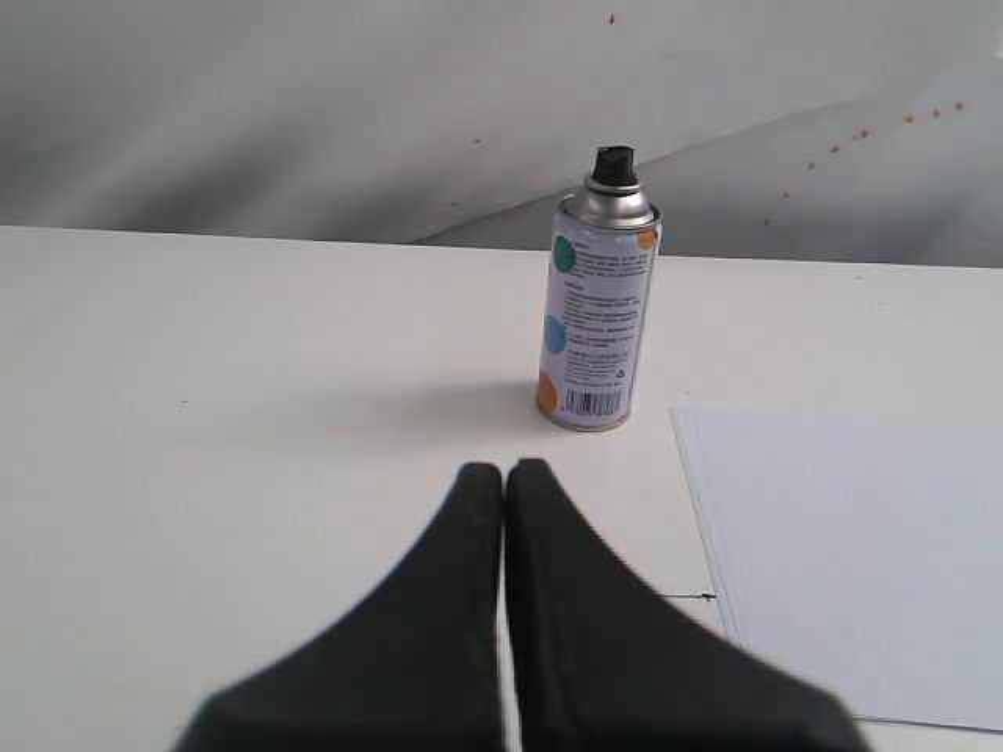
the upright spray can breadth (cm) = 5.3
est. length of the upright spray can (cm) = 16.4
